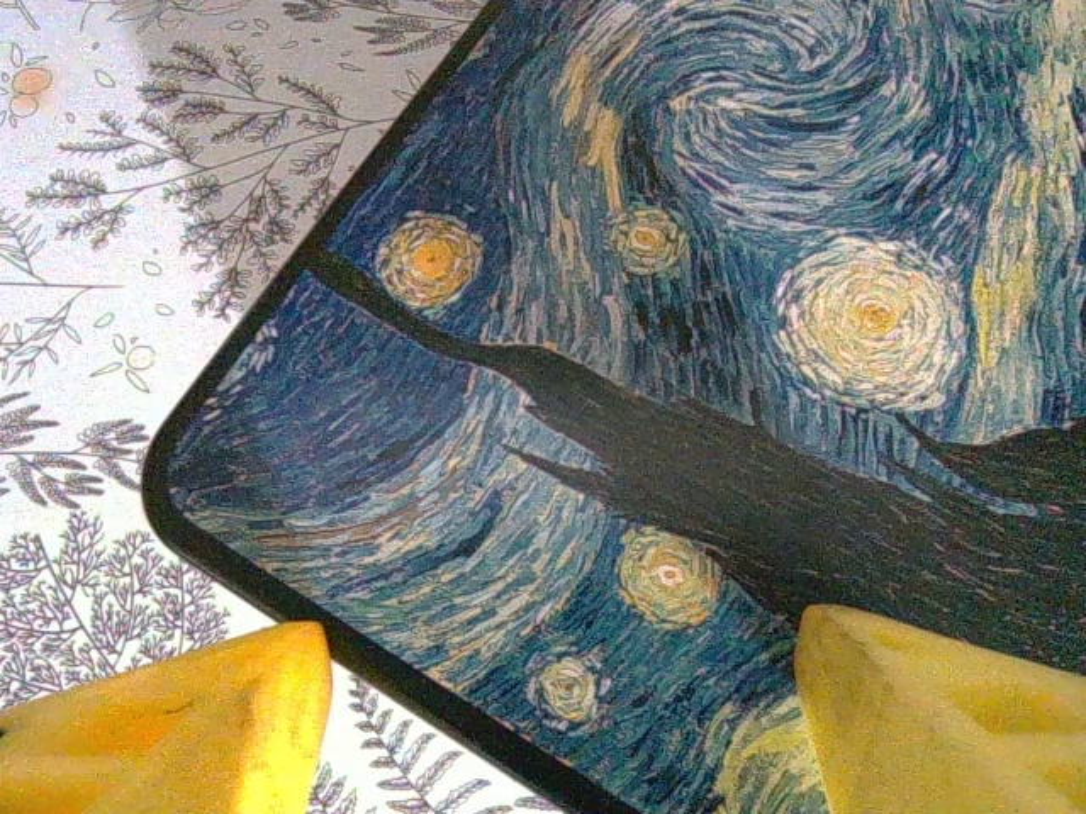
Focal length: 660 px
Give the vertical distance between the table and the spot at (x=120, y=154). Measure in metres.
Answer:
0.000 m
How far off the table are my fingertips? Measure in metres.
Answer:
0.085 m
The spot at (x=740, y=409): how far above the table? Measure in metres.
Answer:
0.079 m
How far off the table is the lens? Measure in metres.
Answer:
0.185 m
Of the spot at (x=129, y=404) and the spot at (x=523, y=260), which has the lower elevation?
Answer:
The spot at (x=129, y=404)
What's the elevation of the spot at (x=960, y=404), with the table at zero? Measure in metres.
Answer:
0.080 m
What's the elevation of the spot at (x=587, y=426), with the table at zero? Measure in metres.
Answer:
0.077 m
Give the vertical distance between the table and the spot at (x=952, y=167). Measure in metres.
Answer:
0.081 m
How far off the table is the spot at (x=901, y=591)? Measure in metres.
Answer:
0.080 m
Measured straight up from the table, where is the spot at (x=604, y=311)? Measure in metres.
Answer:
0.077 m
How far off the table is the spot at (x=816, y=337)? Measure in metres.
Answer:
0.079 m
